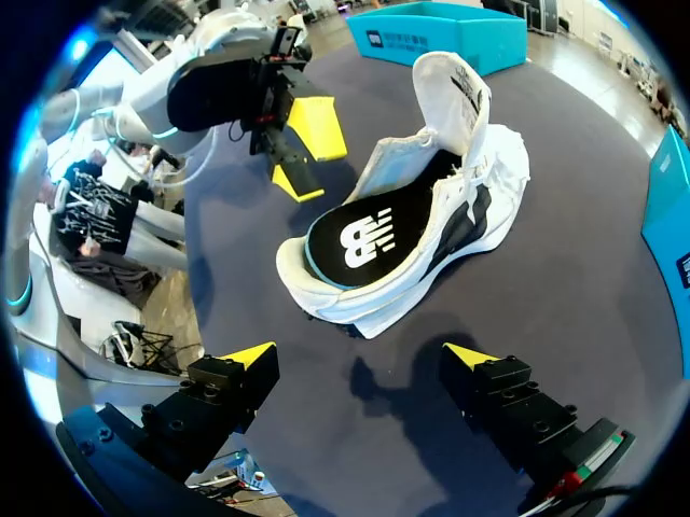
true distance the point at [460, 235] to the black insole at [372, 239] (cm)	6.7
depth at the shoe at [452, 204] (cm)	13.0
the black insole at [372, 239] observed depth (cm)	16.0
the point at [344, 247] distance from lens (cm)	15.1
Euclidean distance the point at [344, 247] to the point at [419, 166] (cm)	9.6
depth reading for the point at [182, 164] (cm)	263.9
